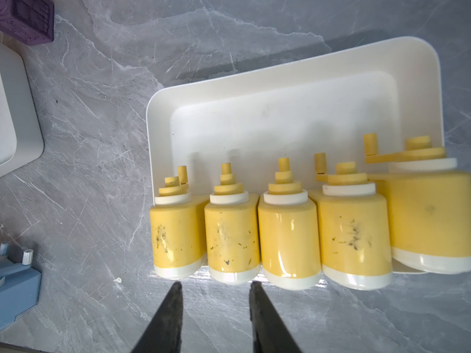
forward gap from the fingertips along the tool axis to the dark purple block (centimeters): 28
end-effector offset to the white plastic tray at pixel 298,108 (centimeters; count right and down and forward as positive): (9, -5, 17)
Fingers up or down in cam image for the dark purple block: up
the dark purple block lateral position vs fingertips (centimeters; use signs: + is right): -27
